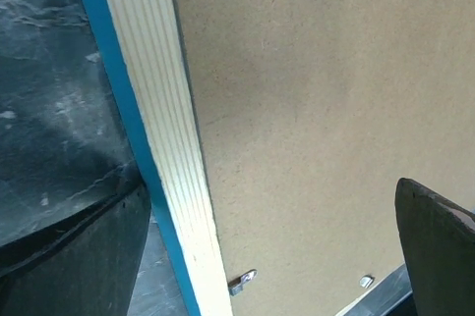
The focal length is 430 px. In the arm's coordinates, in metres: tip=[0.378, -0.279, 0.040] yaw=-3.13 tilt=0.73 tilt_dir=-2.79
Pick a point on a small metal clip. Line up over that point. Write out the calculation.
Small metal clip: at (236, 285)
Where the gripper would land: (235, 156)
Error right in the picture ≈ -0.004 m
Error up in the picture ≈ -0.085 m
Picture right, in the arm's axes = (cos(yaw), sin(yaw)) = (cos(-3.13), sin(-3.13)) = (-1.000, -0.012)
Picture up, in the arm's axes = (-sin(yaw), cos(yaw)) = (0.012, -1.000)
Move = error right × picture right + error up × picture up = -0.004 × (-1.000, -0.012) + (-0.085) × (0.012, -1.000) = (0.003, 0.085) m
Goal = tip + move = (0.378, -0.279) + (0.003, 0.085) = (0.381, -0.194) m
Length of the move = √(0.003² + 0.085²) = 0.085 m
Already lined up (within 0.02 m)? 0.085 ≥ 0.02, so no
